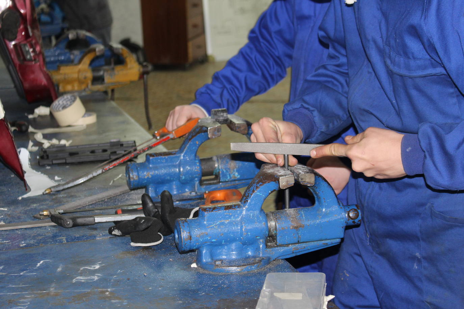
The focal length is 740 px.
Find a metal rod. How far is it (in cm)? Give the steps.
Position in the image: (146, 101)
Endpoints: (144, 74), (149, 129)
Size in the image = sqrt((149 - 144)**2 + (129 - 74)**2) = 55 px
Real size ~ 21.3 cm
Distance = focal length * real size / size in the image = 740 * 21.3 / 55 = 286.6 cm
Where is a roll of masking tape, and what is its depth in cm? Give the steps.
Position in the image: (67, 110)
Endpoints: (52, 114), (83, 105)
Size in the image = sqrt((83 - 52)**2 + (114 - 105)**2) = 32 px
Real size ~ 9.3 cm
Distance = focal length * real size / size in the image = 740 * 9.3 / 32 = 215.1 cm
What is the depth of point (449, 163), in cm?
129.6
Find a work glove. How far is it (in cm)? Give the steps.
Position in the image: (152, 221)
Endpoints: (110, 234), (197, 207)
Size in the image = sqrt((197 - 110)**2 + (234 - 207)**2) = 91 px
Real size ~ 17.8 cm
Distance = focal length * real size / size in the image = 740 * 17.8 / 91 = 144.7 cm
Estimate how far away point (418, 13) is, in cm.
132.1
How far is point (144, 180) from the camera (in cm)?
160.8
